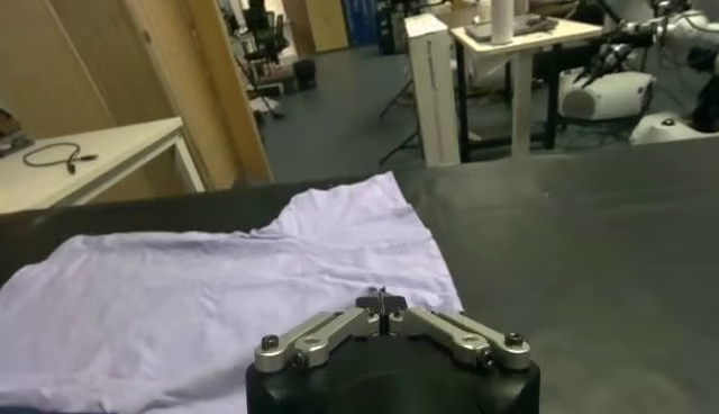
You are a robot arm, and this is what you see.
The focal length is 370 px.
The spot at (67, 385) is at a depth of 30.2 cm.
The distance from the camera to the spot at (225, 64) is 203.6 cm.
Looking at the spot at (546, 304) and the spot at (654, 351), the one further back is the spot at (546, 304).
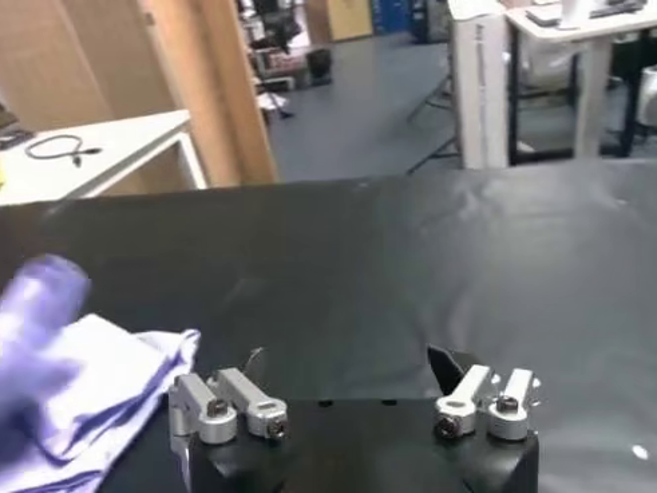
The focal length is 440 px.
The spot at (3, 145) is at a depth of 133.5 cm.
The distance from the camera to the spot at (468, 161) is 123.6 cm.
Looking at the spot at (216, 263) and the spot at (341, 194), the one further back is the spot at (341, 194).
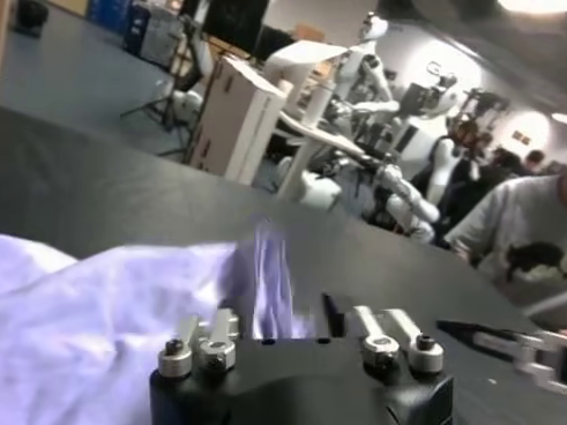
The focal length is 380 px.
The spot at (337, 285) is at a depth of 49.7 cm.
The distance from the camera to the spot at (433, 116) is 203.3 cm.
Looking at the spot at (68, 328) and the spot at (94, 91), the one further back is the spot at (94, 91).
